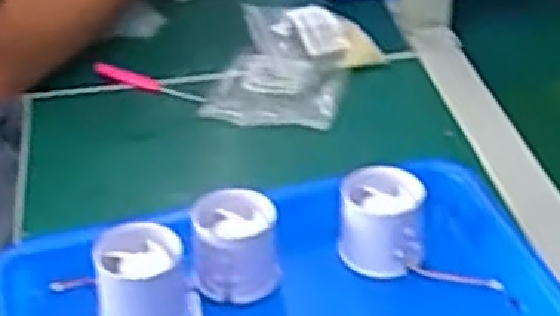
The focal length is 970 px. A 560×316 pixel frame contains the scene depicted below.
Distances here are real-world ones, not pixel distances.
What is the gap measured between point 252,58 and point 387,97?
121 mm

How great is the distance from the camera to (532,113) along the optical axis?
1.031m

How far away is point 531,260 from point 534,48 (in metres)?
0.410

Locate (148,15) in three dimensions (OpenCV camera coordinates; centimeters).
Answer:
(-13.4, -14.5, 97.9)

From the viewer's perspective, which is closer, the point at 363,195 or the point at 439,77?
the point at 363,195

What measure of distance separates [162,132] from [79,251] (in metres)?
0.190

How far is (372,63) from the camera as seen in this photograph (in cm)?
86.0

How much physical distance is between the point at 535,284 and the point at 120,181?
1.125 ft

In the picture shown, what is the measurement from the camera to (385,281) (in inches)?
25.13

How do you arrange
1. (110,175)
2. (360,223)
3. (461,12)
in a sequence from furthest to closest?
(461,12) → (110,175) → (360,223)

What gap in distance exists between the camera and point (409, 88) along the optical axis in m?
0.841

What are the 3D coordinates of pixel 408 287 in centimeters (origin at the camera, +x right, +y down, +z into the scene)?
(8.4, 8.4, 63.7)

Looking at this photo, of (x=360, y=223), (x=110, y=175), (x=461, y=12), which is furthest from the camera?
(x=461, y=12)

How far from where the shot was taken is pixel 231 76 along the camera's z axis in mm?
843

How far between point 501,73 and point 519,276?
40.9 cm

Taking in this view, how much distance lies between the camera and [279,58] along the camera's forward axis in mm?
836

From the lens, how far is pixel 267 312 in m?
0.642

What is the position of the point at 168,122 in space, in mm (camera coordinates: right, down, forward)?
(-93, -30, 807)

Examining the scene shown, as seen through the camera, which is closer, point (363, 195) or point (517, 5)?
point (363, 195)

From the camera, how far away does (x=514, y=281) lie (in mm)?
621

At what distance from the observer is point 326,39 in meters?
0.847

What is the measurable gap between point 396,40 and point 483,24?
0.096 metres
